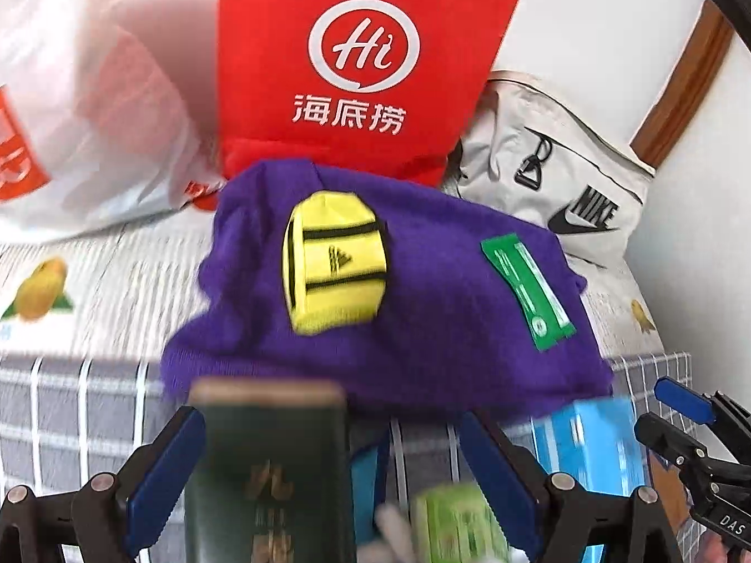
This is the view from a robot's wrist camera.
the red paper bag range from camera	197 mm.
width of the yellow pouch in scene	77 mm.
